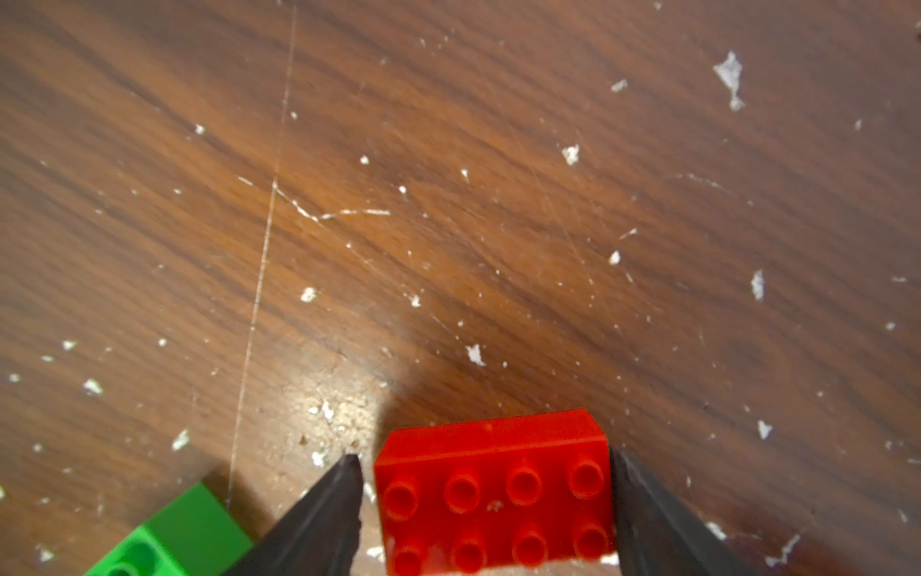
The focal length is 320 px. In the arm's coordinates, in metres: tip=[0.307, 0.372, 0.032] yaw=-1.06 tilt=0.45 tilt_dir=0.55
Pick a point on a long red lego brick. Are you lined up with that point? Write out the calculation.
Long red lego brick: at (494, 493)
Going straight down, the gripper lands at: (477, 474)
Offset right in the picture ≈ 0.005 m
Offset up in the picture ≈ 0.004 m
Picture right, in the arm's axes = (cos(yaw), sin(yaw)) = (cos(-1.06), sin(-1.06)) = (0.489, -0.872)
Picture up, in the arm's axes = (-sin(yaw), cos(yaw)) = (0.872, 0.489)
Move = offset right × picture right + offset up × picture up = 0.005 × (0.489, -0.872) + 0.004 × (0.872, 0.489) = (0.006, -0.002) m
New position = tip + move = (0.307, 0.372) + (0.006, -0.002) = (0.313, 0.370) m
Distance to move = √(0.006² + (-0.002)²) = 0.006 m
Lined up (within 0.02 m)? 0.006 < 0.02, so yes
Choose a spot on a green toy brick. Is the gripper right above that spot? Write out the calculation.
Green toy brick: at (190, 541)
Going straight down, the gripper lands at: (477, 474)
Offset right in the picture ≈ -0.081 m
Offset up in the picture ≈ -0.016 m
Picture right, in the arm's axes = (cos(yaw), sin(yaw)) = (cos(-1.06), sin(-1.06)) = (0.489, -0.872)
Picture up, in the arm's axes = (-sin(yaw), cos(yaw)) = (0.872, 0.489)
Move = offset right × picture right + offset up × picture up = -0.081 × (0.489, -0.872) + (-0.016) × (0.872, 0.489) = (-0.054, 0.063) m
New position = tip + move = (0.307, 0.372) + (-0.054, 0.063) = (0.253, 0.435) m
Distance to move = √((-0.054)² + 0.063²) = 0.083 m
Lined up (within 0.02 m)? 0.083 ≥ 0.02, so no
